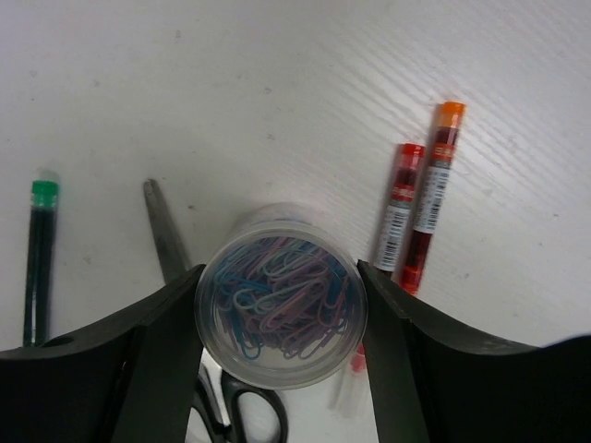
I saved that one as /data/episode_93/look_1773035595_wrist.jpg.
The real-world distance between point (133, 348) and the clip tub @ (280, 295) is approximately 2.2 inches.
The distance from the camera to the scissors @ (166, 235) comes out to 6.6 inches.
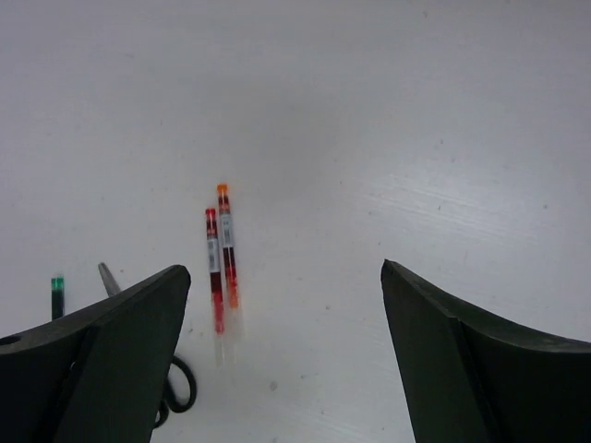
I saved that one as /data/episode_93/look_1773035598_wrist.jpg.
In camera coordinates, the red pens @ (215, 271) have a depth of 12.9 inches.
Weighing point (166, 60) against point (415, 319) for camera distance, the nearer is point (415, 319).
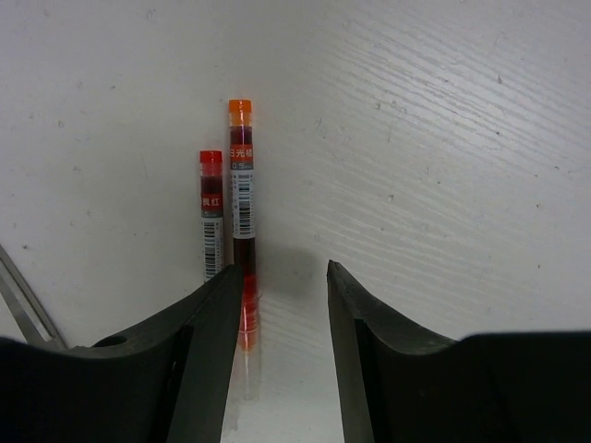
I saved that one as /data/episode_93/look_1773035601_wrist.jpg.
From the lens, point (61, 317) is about 7.1 inches away.
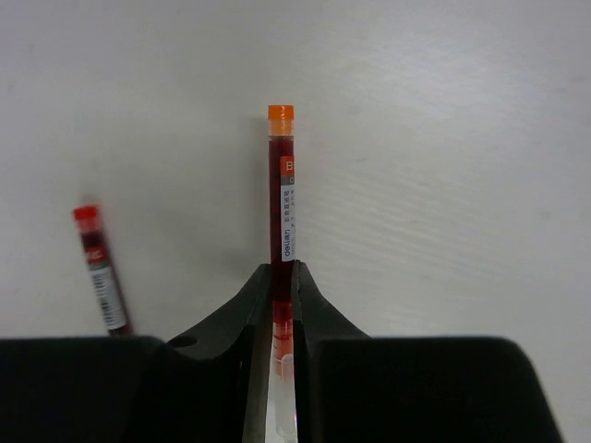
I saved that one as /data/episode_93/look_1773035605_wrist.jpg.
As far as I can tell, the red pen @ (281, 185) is 5.3 inches from the camera.
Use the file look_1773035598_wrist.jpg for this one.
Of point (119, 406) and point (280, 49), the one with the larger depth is point (280, 49).
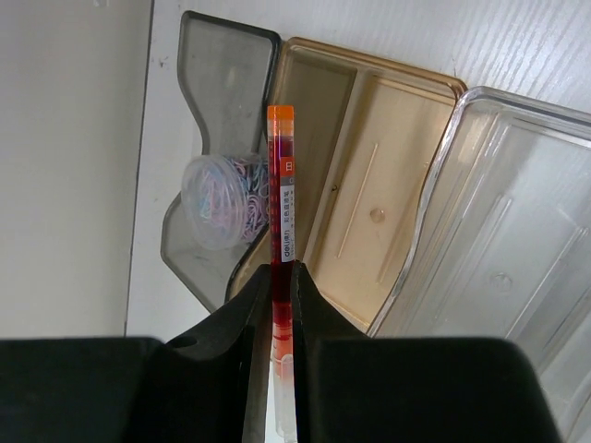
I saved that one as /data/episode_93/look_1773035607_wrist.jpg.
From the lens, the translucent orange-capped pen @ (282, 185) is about 5.2 inches away.
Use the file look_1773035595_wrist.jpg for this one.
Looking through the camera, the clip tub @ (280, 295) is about 5.0 inches away.
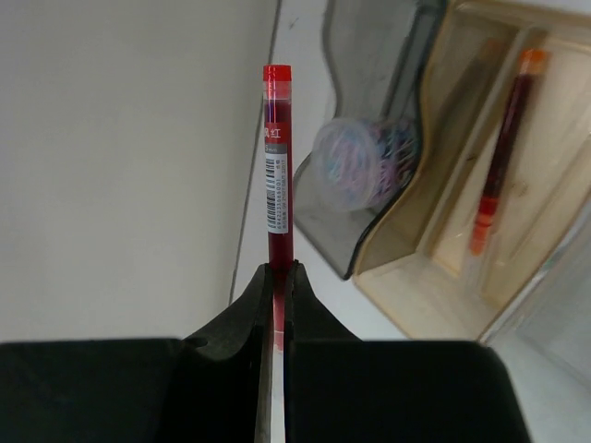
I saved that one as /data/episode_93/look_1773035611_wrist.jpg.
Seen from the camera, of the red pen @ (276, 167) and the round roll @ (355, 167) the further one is the round roll.
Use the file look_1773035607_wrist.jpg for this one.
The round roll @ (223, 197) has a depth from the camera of 8.5 inches.
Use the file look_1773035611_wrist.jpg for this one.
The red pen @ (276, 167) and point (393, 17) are 6.6 inches apart.
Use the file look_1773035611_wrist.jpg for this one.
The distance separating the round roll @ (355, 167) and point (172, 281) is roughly 15.8 inches.
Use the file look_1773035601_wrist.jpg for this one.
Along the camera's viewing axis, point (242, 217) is 6.2 inches out.
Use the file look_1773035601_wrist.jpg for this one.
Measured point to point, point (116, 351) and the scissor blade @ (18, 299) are 6.0 inches apart.
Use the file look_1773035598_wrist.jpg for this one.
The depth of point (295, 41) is 13.7 inches.
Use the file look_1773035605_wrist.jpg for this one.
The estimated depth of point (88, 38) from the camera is 5.9 inches.
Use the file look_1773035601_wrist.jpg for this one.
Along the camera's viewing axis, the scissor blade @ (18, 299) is 6.9 inches out.
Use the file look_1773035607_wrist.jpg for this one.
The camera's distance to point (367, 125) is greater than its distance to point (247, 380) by 5.7 inches.
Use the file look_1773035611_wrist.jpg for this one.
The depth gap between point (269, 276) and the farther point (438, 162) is 4.1 inches.
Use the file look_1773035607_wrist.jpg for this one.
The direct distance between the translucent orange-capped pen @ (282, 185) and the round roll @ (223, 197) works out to 3.6 inches.
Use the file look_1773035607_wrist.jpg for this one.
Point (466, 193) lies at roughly 7.0 inches from the camera.
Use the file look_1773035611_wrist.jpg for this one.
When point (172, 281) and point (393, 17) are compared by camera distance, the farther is point (172, 281).
